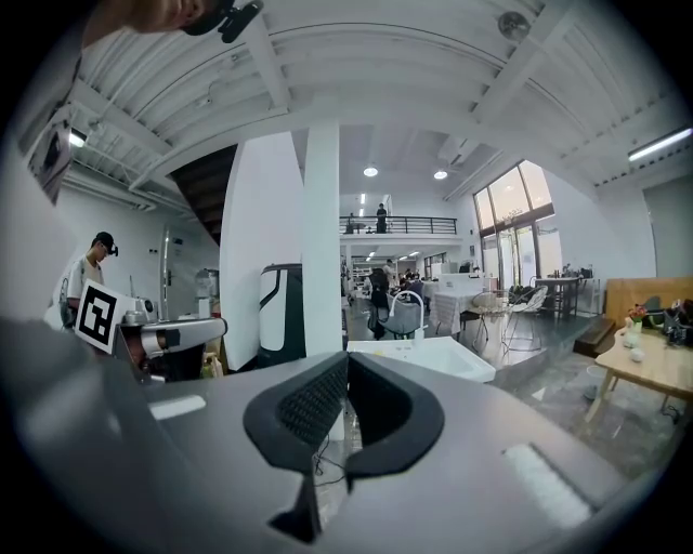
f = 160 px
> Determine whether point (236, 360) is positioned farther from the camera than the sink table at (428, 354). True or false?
true
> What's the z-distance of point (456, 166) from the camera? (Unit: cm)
523.0 centimetres
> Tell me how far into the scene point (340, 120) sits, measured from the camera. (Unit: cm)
110.7 centimetres
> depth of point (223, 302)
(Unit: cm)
120.5 centimetres
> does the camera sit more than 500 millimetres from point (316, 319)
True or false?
true
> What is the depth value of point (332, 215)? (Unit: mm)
977 millimetres
